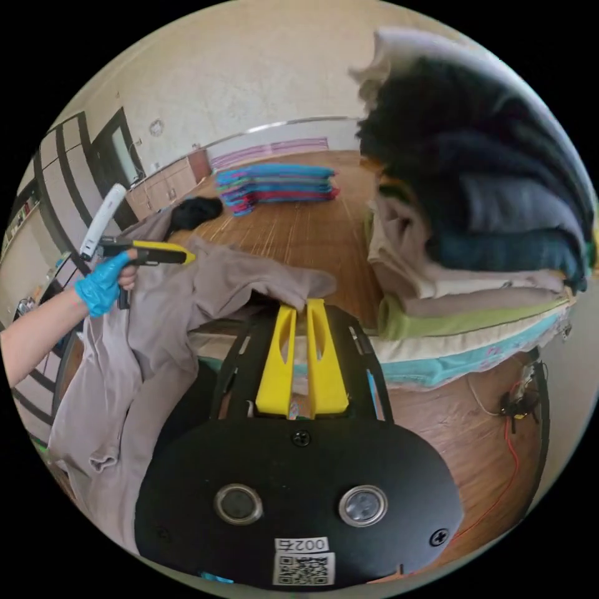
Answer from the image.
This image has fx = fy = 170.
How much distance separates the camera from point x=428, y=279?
27.7 centimeters.
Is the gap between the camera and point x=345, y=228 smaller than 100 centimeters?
Yes.
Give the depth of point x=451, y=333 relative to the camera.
35.5 centimeters.
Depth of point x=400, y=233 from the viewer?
35.2 centimeters.
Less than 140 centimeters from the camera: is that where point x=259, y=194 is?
Yes.
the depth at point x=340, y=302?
44.4 centimeters.
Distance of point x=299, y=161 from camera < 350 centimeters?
Yes.
